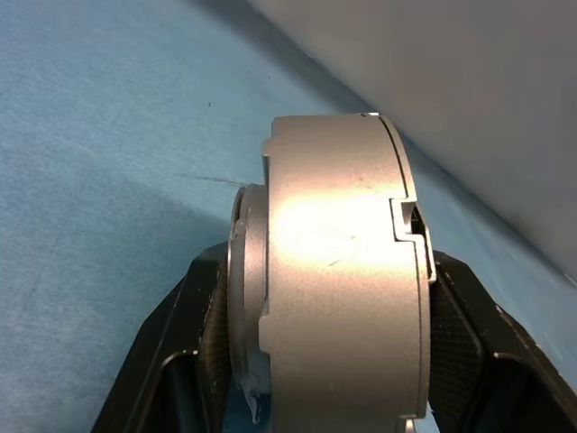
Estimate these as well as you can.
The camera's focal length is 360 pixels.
(1) Point [462, 332]: more than 0.03 metres from the lens or not? Answer in JSON.
Solution: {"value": true}
(2) Would you say point [163, 212] or point [292, 223] is farther from the camera? Answer in JSON.
Solution: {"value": "point [163, 212]"}
(3) Point [187, 86] — depth in m? Answer in JSON.
Solution: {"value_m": 0.213}
